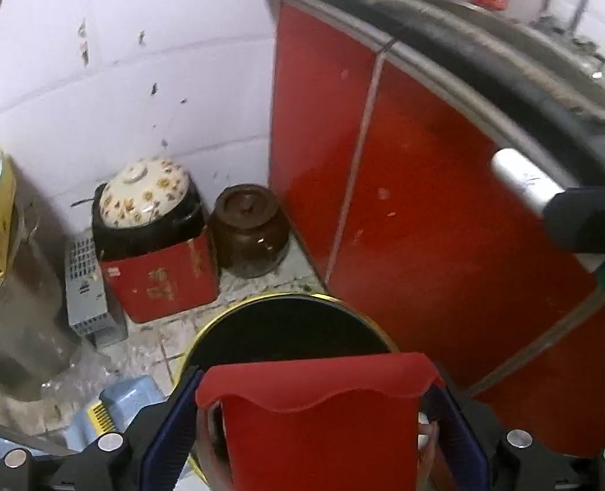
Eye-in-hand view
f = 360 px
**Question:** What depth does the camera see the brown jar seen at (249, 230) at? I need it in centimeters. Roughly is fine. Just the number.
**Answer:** 86

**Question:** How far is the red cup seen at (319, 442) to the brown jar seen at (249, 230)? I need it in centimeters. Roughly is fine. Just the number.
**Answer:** 80

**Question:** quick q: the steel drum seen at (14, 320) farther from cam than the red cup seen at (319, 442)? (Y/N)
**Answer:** Y

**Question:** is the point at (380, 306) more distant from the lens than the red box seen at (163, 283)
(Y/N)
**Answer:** N

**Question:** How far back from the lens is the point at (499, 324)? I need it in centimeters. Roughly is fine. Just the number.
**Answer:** 37

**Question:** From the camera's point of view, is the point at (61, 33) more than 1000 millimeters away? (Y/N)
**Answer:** N

